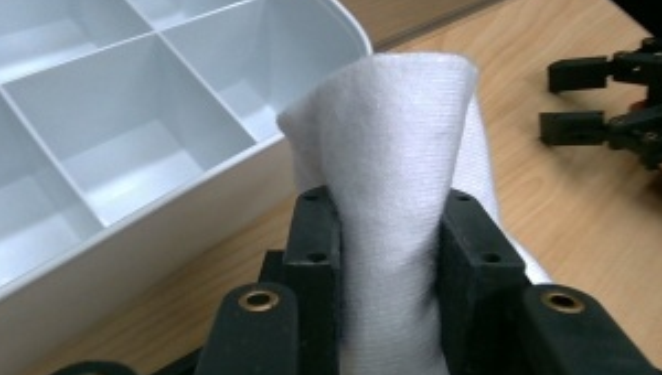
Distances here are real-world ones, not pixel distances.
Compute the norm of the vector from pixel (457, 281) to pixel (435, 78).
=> 4 cm
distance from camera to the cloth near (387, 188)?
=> 9 cm
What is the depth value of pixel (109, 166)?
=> 28 cm
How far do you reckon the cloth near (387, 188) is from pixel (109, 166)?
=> 23 cm
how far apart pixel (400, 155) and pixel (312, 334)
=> 4 cm
